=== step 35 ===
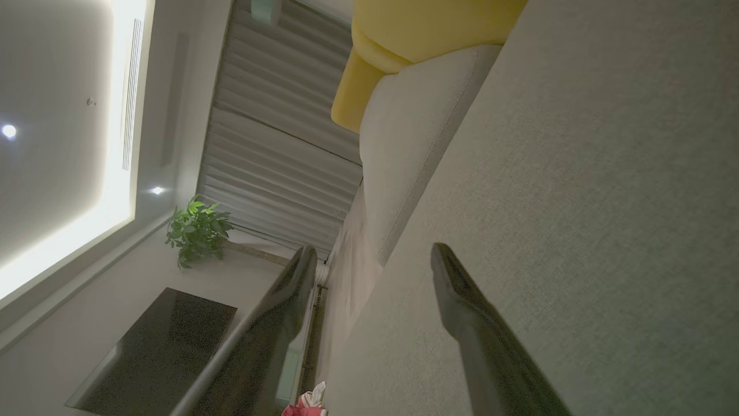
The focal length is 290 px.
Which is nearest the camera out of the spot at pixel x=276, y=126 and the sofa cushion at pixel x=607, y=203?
the sofa cushion at pixel x=607, y=203
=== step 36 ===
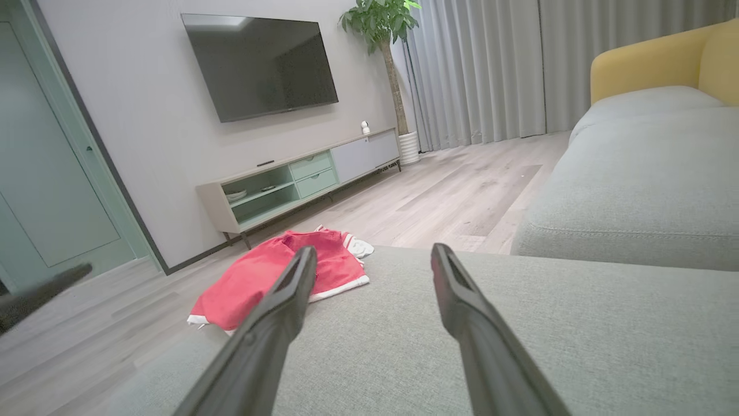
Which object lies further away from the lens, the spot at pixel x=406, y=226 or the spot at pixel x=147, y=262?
the spot at pixel x=147, y=262
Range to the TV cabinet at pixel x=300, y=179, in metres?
2.31 meters
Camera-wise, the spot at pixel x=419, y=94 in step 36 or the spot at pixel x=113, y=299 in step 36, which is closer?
the spot at pixel x=113, y=299 in step 36
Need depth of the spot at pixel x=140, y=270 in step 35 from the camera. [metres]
2.99 meters
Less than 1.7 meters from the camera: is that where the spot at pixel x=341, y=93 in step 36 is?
no
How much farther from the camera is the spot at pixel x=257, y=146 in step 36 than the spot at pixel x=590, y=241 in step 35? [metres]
2.23 meters
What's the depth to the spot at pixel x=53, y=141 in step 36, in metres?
2.02 meters
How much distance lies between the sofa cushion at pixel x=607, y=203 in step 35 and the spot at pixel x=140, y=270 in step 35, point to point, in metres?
3.86 meters
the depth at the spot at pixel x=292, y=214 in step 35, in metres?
4.25 meters
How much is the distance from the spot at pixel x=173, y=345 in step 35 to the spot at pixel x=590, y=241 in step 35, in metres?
3.04 meters
